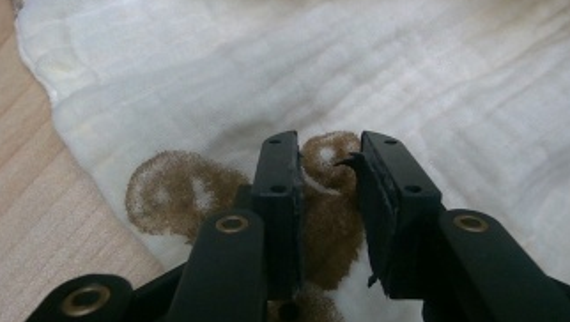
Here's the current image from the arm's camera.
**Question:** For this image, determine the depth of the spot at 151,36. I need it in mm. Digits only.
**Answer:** 127

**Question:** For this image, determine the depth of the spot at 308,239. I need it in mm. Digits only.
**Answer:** 95

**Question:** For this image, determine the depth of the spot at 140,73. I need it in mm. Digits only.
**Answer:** 122

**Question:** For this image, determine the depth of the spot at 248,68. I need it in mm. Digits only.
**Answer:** 121

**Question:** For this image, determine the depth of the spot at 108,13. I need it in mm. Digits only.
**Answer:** 129

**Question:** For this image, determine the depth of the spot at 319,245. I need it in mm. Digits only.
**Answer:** 95

